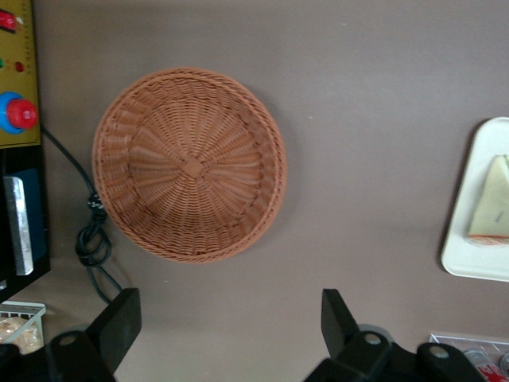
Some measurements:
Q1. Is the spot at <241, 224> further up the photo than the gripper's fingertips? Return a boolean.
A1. True

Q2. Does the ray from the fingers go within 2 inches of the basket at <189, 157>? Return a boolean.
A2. False

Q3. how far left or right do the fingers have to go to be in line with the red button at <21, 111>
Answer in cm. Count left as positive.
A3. 31.3

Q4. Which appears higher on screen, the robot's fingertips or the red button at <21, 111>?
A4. The red button at <21, 111>

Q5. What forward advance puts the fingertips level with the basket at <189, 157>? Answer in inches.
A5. 13.6

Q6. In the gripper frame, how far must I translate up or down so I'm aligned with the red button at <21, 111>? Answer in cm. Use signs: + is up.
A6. 12.2

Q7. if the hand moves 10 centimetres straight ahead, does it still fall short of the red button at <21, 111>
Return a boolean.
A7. True

